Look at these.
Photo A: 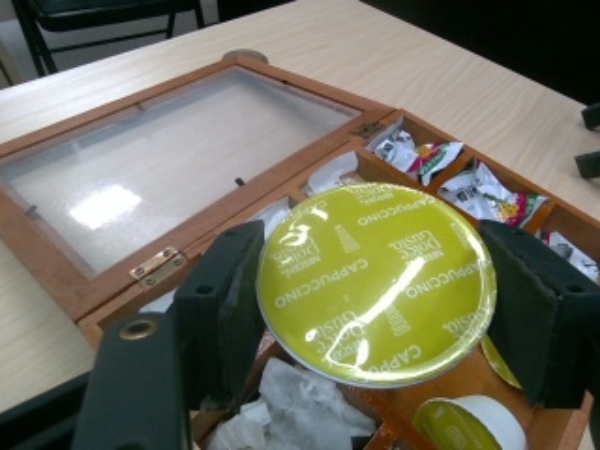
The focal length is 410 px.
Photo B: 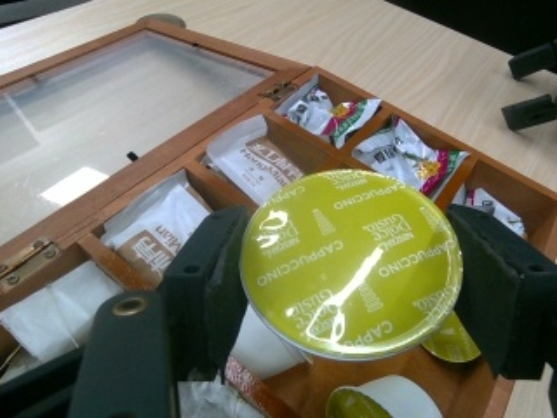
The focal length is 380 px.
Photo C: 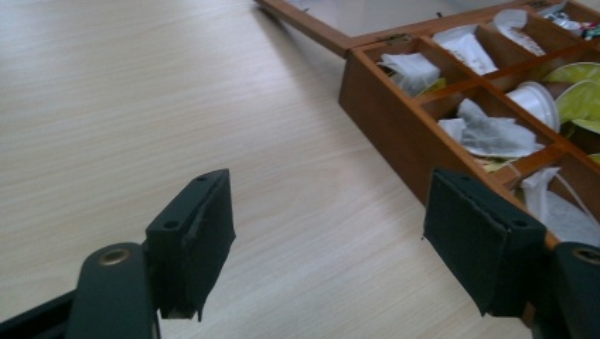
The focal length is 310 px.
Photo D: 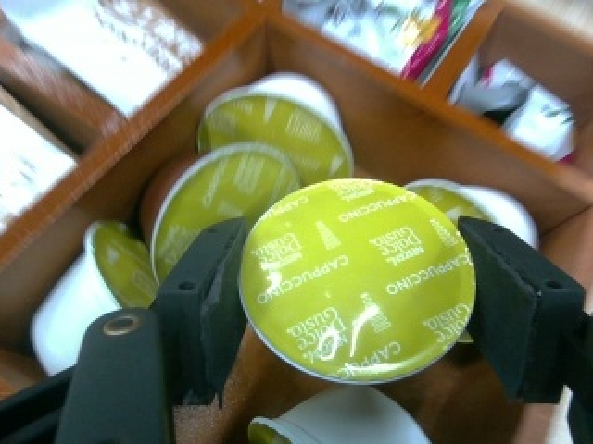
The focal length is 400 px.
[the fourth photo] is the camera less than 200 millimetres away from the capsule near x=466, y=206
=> Yep.
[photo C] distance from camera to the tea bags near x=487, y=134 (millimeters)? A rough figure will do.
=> About 178 millimetres.
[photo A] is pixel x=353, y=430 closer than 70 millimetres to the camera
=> Nope.
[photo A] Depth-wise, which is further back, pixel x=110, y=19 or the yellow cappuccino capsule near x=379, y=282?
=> Pixel x=110, y=19.
